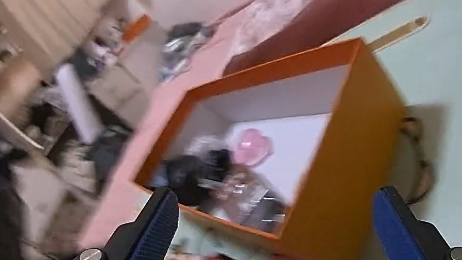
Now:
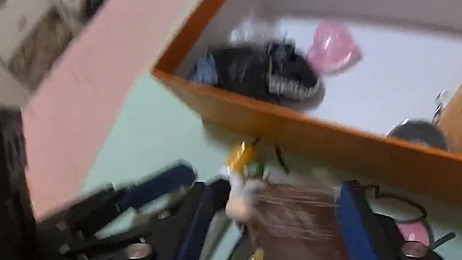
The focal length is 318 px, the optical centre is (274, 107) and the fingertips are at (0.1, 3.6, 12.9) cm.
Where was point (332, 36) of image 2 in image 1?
[252, 139]
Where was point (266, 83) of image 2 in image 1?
[196, 181]
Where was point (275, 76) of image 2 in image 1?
[207, 179]
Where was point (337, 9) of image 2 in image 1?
[255, 115]
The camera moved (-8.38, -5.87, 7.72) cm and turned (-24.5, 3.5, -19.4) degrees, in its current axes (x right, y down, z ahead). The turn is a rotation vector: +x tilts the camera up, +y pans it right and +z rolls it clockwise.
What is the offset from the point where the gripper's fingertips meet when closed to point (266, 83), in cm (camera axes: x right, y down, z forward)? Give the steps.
In image 1: (196, 181)
Lens distortion: small
With the camera's turn undone = (196, 181) rotated by (24.5, -3.5, 19.4) degrees = (177, 11)
Parallax in x = 177 - 266 = -89 px
Pixels from centre = 177 - 274 = -97 px
Depth = (focal length * move right - pixels from centre * move ahead) / parallax = (318 * (-8.38) - (-97) * 7.72) / (-89) = (-2664.84 - (-748.84)) / (-89) = -1916 / (-89) = 21.5 cm
Right of the camera = (x - centre x) * depth / focal length = (266 - 274) * 21.5 / 318 = -0.5 cm
Down from the camera = (y - centre y) * depth / focal length = (83 - 107) * 21.5 / 318 = -1.6 cm
Offset = (right, down, depth) - fingertips = (-0.5, -1.6, 21.5) - (0.1, 3.6, 12.9) = (-0.6, -5.2, 8.6) cm
Between the fingers? no
